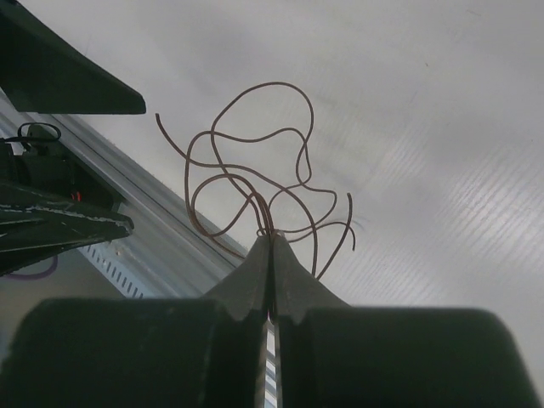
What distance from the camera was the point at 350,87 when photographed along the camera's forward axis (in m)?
0.281

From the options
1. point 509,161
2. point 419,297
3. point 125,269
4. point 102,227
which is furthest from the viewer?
point 125,269

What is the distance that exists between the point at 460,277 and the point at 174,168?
0.973 ft

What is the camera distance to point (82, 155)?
16.99 inches

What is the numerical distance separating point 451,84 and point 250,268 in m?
0.231

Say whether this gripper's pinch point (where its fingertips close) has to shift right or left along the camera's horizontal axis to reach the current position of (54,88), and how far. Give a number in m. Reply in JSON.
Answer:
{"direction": "left", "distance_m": 0.124}

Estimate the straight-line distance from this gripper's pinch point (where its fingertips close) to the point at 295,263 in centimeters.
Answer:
4.3

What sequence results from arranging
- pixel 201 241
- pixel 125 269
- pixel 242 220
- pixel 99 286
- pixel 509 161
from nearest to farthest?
pixel 509 161, pixel 242 220, pixel 201 241, pixel 125 269, pixel 99 286

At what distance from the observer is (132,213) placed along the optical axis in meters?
0.407

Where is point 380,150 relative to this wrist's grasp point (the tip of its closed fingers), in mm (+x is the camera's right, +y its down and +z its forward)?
(89, -61, 127)

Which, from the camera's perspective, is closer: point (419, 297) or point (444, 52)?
point (444, 52)

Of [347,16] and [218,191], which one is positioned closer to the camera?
[347,16]

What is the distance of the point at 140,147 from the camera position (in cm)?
38.7

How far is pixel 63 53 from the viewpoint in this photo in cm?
17.3

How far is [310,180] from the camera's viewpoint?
30.4 cm

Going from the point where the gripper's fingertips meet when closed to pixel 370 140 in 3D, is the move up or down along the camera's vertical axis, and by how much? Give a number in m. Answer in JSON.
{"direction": "up", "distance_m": 0.070}

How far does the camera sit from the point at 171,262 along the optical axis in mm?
386

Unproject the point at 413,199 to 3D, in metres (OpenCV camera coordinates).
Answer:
(0.112, -0.003, 0.268)

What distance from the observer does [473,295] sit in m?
0.256

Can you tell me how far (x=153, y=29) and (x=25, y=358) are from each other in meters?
0.404

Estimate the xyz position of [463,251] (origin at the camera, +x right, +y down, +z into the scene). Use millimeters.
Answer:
(147, 37, 256)

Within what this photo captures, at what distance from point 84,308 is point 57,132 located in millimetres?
503

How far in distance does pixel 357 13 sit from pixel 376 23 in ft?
0.061

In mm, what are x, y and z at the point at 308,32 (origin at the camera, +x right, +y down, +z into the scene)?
(29, -150, 292)

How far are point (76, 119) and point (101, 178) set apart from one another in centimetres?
9.0

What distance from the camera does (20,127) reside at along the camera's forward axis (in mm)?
466

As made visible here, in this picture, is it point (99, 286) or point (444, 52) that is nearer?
point (444, 52)
